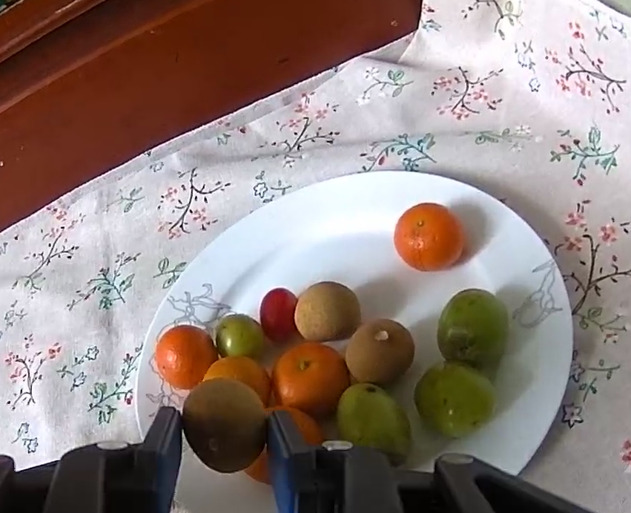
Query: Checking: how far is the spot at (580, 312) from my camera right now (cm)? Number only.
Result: 23
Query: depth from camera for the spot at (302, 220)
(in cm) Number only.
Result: 31
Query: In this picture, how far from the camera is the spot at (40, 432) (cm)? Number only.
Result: 27
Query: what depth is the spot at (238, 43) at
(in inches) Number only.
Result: 14
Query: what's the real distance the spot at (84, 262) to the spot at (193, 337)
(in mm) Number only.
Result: 163
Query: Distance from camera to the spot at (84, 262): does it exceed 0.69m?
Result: No
